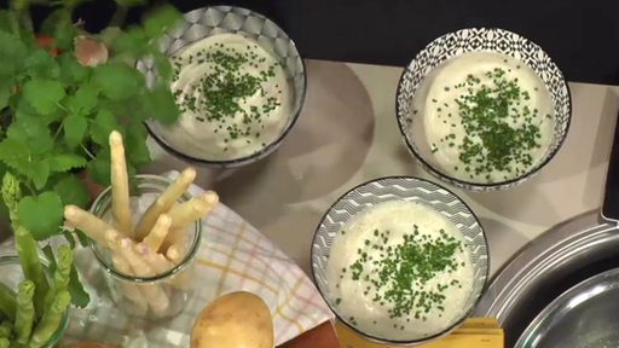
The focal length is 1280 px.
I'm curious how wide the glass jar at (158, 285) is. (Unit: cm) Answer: 8.3 centimetres.
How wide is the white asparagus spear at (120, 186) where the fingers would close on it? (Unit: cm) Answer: 1.3 centimetres.
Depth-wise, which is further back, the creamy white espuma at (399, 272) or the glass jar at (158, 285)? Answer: The creamy white espuma.
